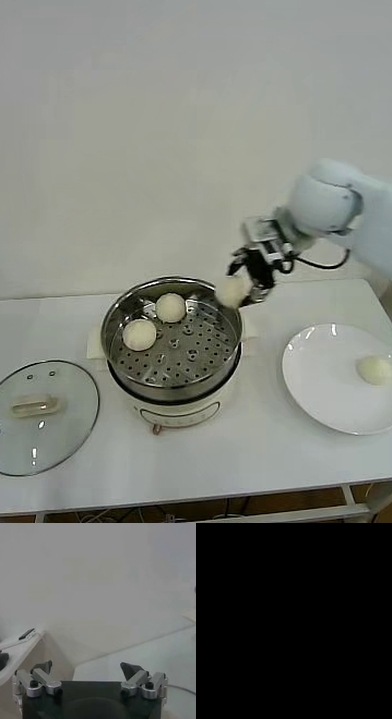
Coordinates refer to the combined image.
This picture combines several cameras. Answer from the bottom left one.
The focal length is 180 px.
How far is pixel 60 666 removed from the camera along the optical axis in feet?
2.53

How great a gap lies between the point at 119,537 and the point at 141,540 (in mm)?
75

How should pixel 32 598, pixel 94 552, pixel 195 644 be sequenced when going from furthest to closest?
1. pixel 32 598
2. pixel 94 552
3. pixel 195 644

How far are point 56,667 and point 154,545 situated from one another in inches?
24.28

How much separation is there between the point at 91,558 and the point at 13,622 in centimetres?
42.7

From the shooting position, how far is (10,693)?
824 mm

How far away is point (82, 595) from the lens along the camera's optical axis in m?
0.68

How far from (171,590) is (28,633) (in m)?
0.55

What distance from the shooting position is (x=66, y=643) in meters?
0.74

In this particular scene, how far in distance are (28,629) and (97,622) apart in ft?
0.93

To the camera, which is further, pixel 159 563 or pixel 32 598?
pixel 32 598

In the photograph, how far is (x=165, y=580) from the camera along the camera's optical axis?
0.65 meters

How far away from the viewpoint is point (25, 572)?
0.67 m

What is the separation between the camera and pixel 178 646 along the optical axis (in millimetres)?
610

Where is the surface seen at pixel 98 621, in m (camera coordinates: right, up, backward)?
(0.001, -0.001, -0.703)

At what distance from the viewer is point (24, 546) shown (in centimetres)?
63.6

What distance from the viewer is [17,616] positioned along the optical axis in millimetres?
721

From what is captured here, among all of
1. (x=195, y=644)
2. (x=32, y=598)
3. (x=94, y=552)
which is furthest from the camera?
(x=32, y=598)

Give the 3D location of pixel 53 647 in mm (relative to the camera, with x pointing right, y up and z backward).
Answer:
(-192, -115, -747)

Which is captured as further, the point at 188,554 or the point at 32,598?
the point at 32,598

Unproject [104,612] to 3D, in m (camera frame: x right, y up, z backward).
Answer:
(0.022, 0.034, -0.691)

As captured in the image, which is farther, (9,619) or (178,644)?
(9,619)

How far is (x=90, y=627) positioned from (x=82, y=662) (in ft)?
0.53
